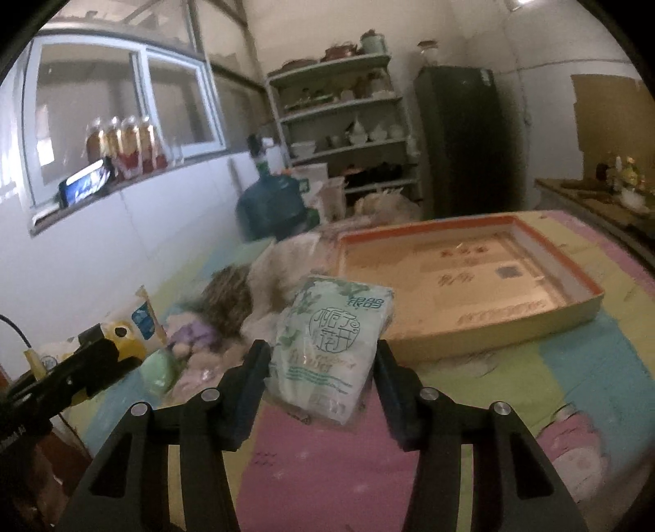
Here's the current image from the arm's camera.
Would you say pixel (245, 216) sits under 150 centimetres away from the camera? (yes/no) Yes
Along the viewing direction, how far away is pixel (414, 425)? About 6.5 centimetres
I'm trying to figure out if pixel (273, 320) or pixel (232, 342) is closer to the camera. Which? Pixel (273, 320)
